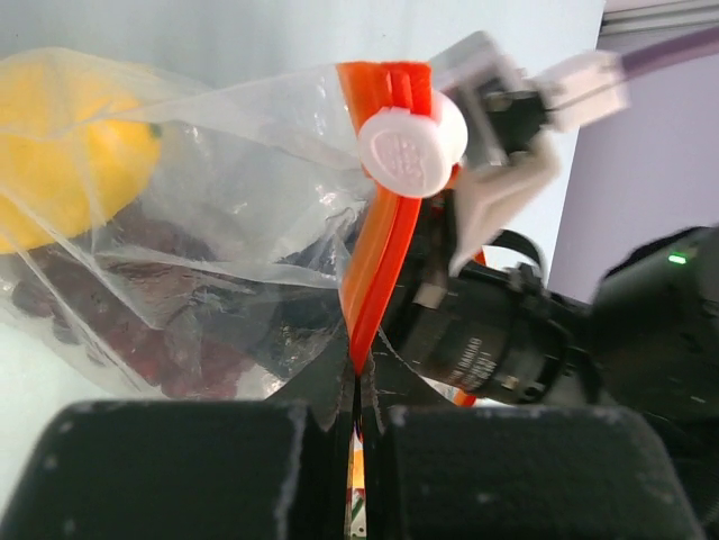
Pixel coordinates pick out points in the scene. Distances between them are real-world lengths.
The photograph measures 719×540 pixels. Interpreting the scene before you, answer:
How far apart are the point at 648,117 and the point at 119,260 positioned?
31.97 inches

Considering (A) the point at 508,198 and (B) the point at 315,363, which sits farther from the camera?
(A) the point at 508,198

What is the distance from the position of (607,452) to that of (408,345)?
0.465ft

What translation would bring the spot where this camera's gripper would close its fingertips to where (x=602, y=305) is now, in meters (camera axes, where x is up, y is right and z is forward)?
(0.004, 0.097, 0.020)

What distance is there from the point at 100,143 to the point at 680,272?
27.5 cm

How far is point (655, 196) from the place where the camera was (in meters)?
0.72

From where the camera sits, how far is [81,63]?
0.22m

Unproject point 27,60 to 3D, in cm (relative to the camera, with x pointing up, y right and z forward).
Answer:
(9.6, -15.4, 20.3)

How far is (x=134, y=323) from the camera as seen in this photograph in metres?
0.26

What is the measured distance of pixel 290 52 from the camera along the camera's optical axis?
294mm

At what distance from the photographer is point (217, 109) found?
0.29 meters

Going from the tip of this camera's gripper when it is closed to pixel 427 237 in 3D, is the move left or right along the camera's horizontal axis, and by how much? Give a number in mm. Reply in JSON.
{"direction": "right", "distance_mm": 26}

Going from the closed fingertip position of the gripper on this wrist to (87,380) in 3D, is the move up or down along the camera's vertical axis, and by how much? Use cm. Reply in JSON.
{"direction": "down", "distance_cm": 4.8}

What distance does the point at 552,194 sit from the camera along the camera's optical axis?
0.70 metres

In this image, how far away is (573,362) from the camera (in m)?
0.17

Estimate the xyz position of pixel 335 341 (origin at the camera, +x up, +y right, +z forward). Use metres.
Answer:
(-0.020, -0.007, 0.119)

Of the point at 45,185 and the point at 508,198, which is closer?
the point at 508,198

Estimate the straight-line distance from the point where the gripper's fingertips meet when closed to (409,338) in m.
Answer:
0.03

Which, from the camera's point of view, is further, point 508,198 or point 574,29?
point 574,29

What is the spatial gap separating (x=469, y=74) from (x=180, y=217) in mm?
214

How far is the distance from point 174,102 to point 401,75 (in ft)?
0.74

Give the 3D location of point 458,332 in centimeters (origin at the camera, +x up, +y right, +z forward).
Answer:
(-2.5, 3.9, 17.1)

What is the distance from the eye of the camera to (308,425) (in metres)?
0.04

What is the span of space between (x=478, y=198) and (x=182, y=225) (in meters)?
0.21

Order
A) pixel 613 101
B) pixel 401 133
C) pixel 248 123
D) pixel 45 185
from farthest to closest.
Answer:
pixel 248 123
pixel 45 185
pixel 613 101
pixel 401 133

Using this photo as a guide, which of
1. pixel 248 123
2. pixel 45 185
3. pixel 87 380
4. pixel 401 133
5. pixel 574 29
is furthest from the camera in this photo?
pixel 574 29

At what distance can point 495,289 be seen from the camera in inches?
6.95
